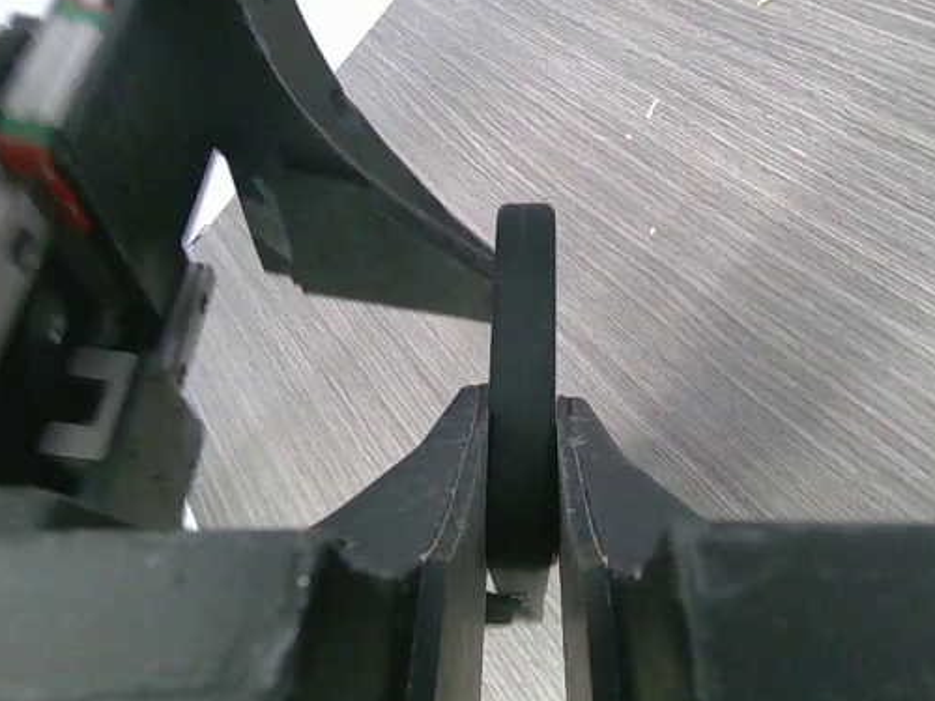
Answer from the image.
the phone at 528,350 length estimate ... 8 cm.
